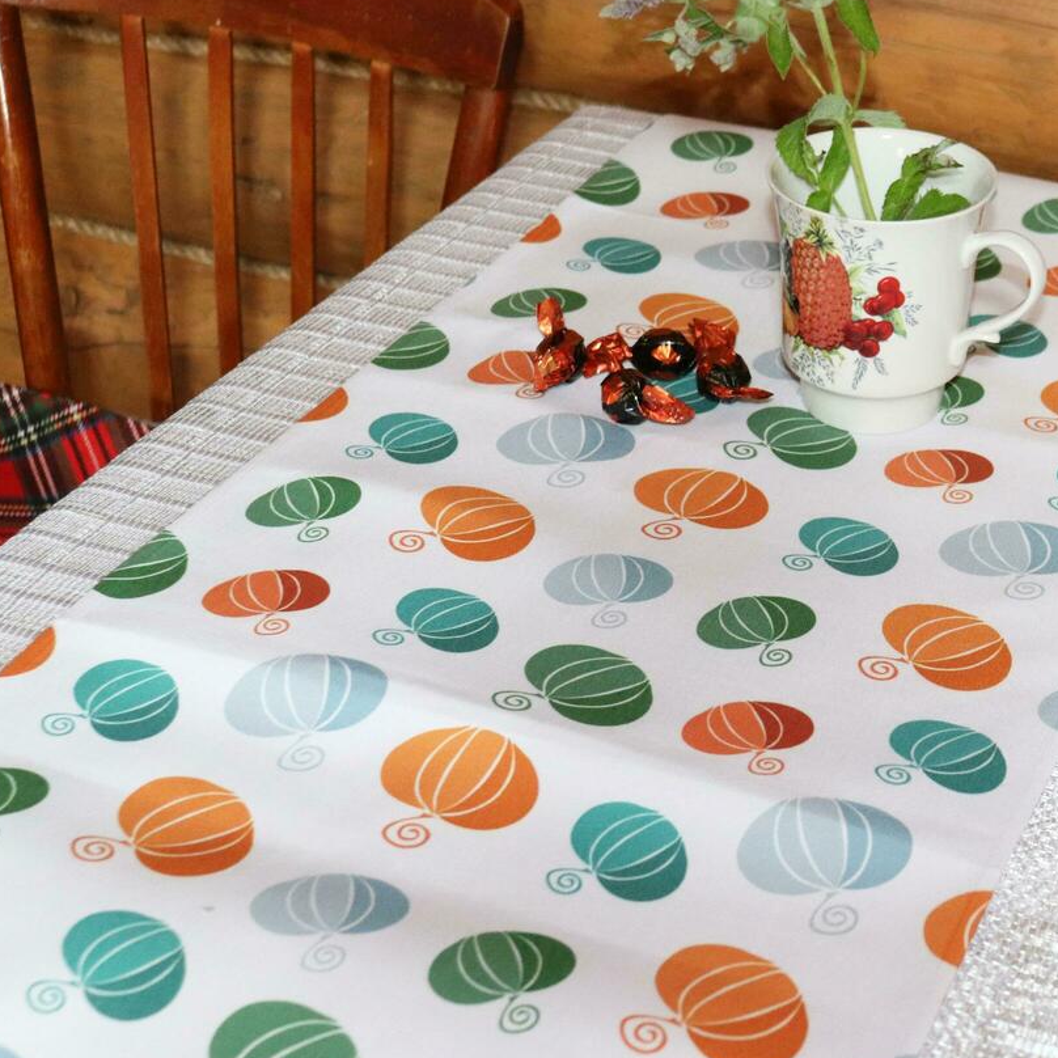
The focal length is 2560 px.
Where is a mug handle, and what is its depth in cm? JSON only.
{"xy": [1018, 310], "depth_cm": 105.2}
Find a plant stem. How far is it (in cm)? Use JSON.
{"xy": [847, 118], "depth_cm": 103.0}
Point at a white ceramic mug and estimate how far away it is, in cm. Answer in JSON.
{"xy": [887, 290], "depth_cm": 102.2}
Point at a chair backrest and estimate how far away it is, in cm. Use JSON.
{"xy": [224, 8], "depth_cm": 137.9}
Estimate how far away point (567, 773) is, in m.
0.876
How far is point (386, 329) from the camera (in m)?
1.108
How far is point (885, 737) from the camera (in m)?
0.898
